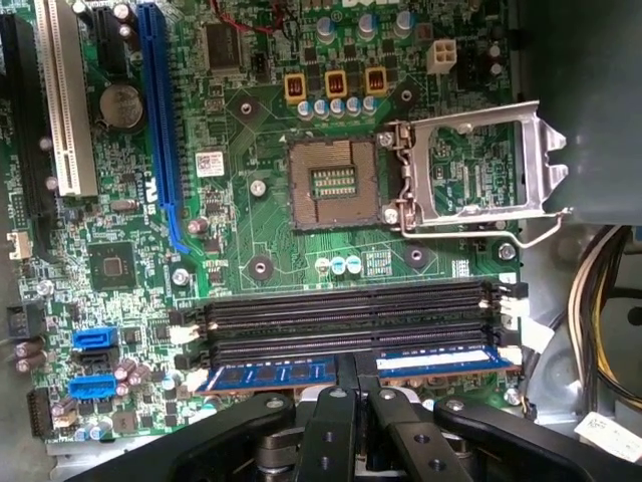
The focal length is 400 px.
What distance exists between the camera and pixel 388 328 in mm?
188

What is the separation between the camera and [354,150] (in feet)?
0.613

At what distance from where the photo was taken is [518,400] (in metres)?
0.194

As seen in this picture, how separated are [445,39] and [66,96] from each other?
0.167 metres

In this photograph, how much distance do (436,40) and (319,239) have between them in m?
0.102

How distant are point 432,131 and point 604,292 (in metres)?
0.113

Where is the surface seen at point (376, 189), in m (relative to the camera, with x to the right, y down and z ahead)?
(0.026, -0.026, 0.188)

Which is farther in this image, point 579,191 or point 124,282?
point 124,282

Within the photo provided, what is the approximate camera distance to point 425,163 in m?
0.181

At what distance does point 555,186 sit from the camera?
16.1 cm

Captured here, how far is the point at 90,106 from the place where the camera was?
0.185m

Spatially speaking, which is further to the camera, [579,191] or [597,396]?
[597,396]

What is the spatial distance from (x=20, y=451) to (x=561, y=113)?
29.1cm

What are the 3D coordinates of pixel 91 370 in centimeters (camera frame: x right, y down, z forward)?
(-11.3, 6.2, 19.4)

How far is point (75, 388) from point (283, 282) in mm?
115

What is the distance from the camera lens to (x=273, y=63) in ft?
0.605

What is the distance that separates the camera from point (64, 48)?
0.171 m

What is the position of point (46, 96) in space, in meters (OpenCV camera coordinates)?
(-0.126, -0.068, 0.179)

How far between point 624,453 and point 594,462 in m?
0.121

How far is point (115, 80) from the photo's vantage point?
0.183 meters

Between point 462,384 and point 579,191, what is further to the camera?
point 462,384
